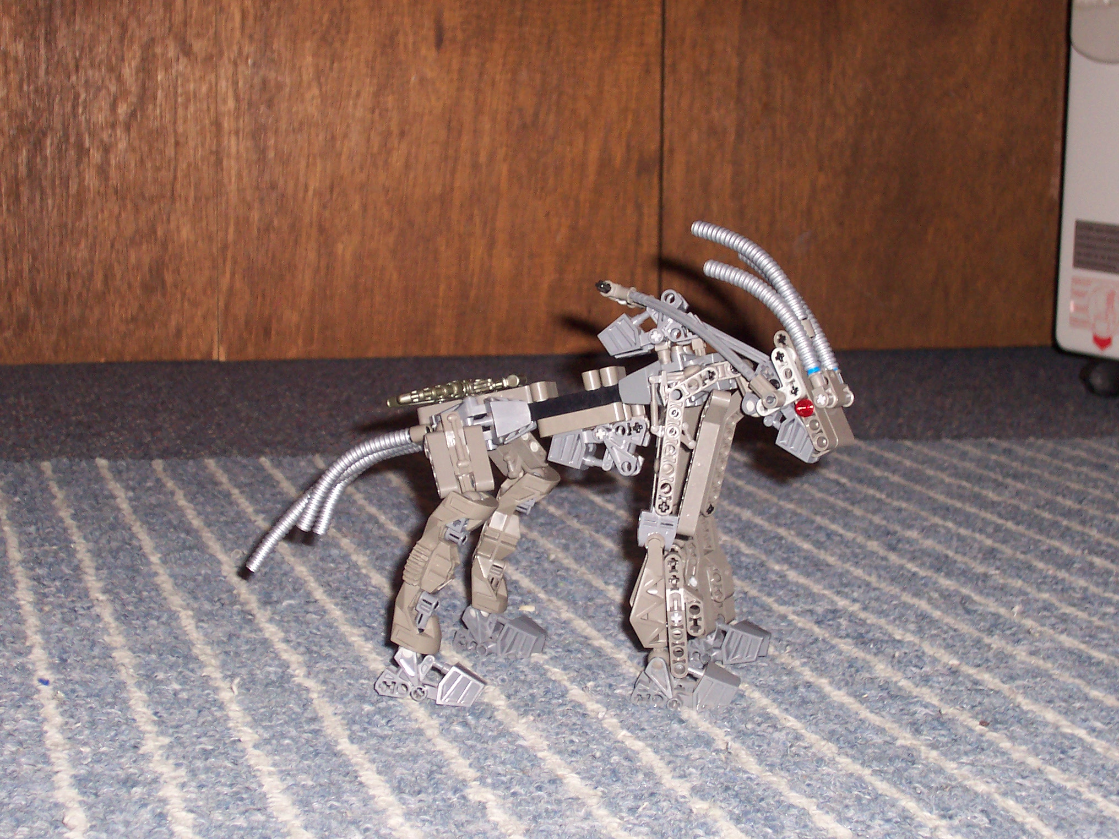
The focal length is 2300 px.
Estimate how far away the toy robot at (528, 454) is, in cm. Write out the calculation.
Opposite edges: (786, 273), (385, 697)
True span ≈ 25.0 cm
Span in the image = √((786 - 385)² + (697 - 273)²) = 584 px
Distance from the camera = focal length × true span / span in the image = 2300 × 25.0 / 584 = 98.5 cm
